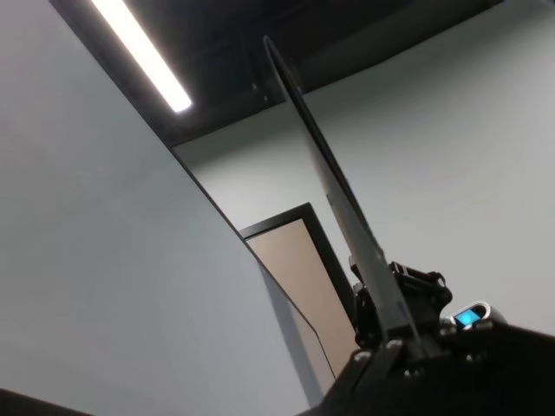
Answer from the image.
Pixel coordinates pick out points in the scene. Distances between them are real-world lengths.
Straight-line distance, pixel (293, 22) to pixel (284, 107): 1.3 feet.
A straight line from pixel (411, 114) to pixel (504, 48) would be 1.6 feet long.
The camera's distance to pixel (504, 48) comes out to 7.6 feet.
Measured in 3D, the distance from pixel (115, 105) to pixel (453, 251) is 5.3 feet.
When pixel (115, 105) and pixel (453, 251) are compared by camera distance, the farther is pixel (453, 251).
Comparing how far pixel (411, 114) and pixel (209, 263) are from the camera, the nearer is pixel (209, 263).
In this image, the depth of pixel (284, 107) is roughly 8.3 feet.
